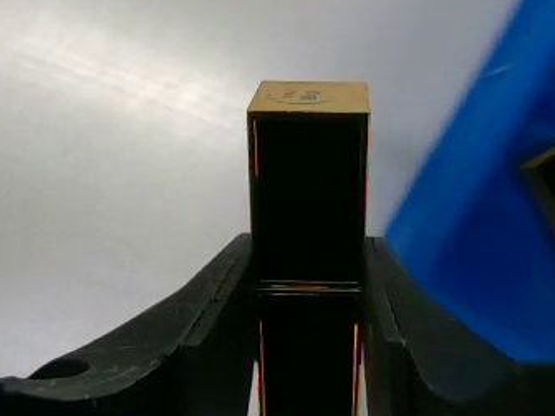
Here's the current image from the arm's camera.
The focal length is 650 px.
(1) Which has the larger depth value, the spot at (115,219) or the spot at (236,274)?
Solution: The spot at (115,219)
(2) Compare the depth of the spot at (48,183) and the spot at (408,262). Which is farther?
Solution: The spot at (48,183)
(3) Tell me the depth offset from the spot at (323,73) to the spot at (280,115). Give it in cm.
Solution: -15.0 cm
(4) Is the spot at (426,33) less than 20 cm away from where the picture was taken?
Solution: No
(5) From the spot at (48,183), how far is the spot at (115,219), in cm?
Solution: 3.2 cm
